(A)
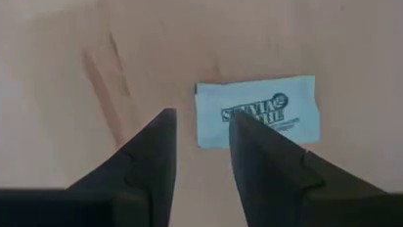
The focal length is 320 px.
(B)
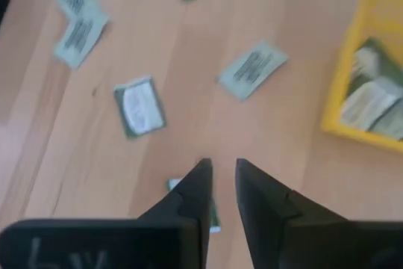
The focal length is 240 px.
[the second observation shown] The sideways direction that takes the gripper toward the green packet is left.
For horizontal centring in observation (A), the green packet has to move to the left.
